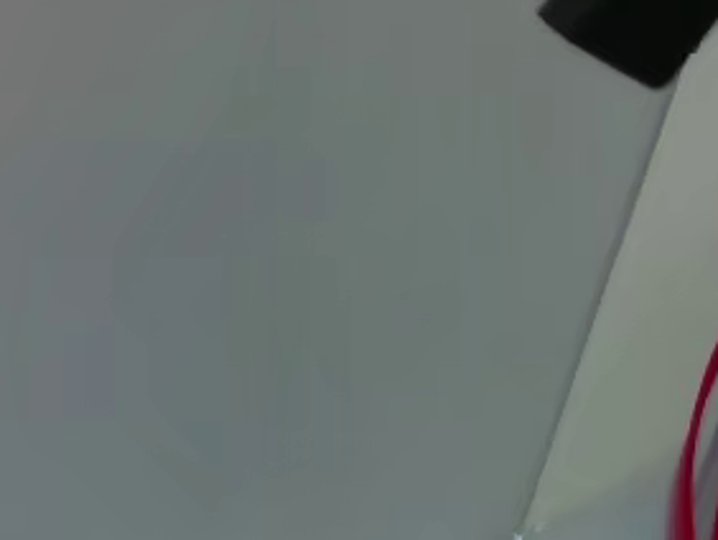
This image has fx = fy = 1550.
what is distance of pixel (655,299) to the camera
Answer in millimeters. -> It's 525 mm away.
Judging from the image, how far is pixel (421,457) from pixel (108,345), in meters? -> About 0.118 m apart.
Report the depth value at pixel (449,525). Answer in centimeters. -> It's 47.2 cm away.
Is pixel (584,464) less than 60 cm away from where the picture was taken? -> Yes
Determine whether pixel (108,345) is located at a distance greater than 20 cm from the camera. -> Yes
